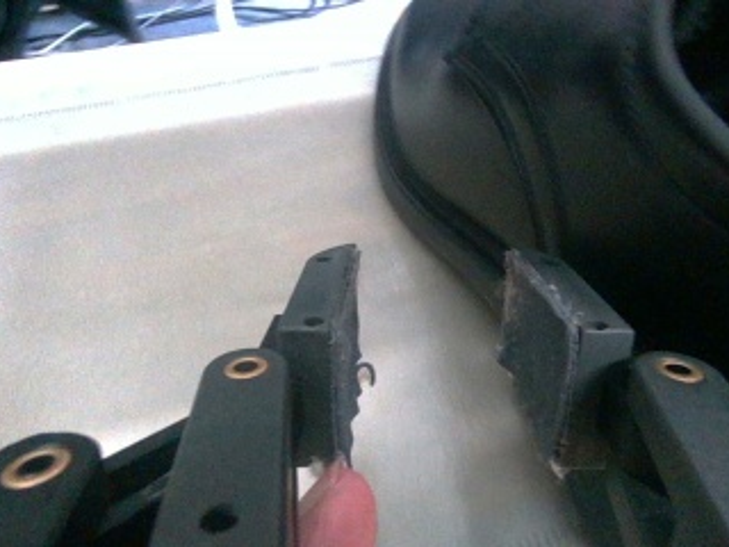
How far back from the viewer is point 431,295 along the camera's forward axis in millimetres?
160

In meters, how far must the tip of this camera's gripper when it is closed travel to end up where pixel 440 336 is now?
0.04

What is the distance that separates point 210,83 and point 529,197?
0.609 ft

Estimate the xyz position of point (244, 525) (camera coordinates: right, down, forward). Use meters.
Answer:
(-0.011, 0.024, 0.048)

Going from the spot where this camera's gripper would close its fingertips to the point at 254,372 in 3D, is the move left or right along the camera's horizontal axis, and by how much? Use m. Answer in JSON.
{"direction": "left", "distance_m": 0.031}

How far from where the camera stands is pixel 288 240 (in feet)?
0.58

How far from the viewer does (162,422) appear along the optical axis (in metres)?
0.14

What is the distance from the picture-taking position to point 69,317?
16.1cm

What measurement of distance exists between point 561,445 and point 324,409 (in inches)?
1.56

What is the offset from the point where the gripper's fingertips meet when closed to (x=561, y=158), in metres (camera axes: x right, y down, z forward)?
(0.034, -0.036, 0.007)

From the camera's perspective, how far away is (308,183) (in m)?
0.20

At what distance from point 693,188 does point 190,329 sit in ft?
0.45

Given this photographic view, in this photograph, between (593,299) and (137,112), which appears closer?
(593,299)

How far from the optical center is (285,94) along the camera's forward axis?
23.4 centimetres

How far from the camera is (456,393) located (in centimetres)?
13.9

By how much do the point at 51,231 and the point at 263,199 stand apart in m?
0.08

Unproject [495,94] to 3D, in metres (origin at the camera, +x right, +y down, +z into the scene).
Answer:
(0.035, -0.048, 0.131)

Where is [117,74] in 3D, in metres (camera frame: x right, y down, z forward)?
(-0.123, -0.100, 0.252)

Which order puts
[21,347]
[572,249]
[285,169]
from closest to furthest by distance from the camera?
[572,249] → [21,347] → [285,169]

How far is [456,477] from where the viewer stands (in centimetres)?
12.5

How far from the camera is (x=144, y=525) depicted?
0.06 metres

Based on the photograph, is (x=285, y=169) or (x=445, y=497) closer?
(x=445, y=497)

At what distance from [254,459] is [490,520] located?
8.6 centimetres

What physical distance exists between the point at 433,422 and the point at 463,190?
7.1cm

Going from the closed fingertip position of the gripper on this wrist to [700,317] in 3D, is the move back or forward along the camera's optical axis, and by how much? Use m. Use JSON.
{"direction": "back", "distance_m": 0.028}

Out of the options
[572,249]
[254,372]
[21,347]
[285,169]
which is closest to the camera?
[254,372]

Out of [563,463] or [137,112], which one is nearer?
[563,463]
